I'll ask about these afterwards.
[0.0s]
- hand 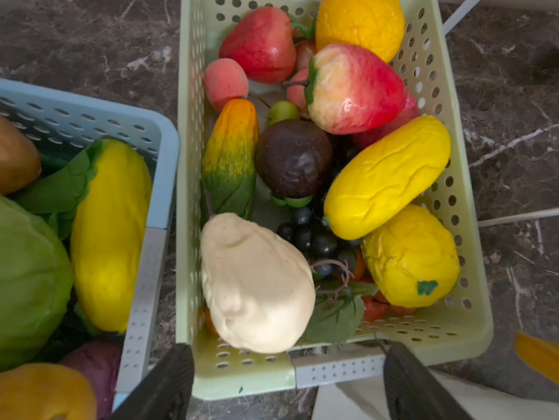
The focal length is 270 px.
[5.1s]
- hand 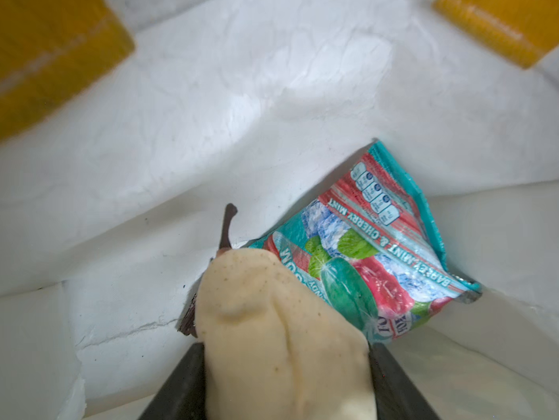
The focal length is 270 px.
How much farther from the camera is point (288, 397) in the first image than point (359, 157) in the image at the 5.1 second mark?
6.1 centimetres
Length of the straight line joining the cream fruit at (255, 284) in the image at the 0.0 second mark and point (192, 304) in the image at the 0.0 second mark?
about 4.6 centimetres
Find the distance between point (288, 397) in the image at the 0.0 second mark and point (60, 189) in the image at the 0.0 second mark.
about 22.8 centimetres
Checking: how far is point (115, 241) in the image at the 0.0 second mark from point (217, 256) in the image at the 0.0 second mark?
about 6.9 centimetres
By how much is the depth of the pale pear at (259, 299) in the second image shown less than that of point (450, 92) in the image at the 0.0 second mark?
13.0 centimetres
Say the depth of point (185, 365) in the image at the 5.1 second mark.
about 8.1 centimetres
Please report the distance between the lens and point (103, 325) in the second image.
about 20.6 centimetres
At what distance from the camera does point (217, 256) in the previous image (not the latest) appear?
about 15.8 centimetres
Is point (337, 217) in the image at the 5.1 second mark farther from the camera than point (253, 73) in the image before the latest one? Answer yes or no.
no
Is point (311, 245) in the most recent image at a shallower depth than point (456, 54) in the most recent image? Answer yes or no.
no
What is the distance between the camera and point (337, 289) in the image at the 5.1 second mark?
about 18.2 centimetres
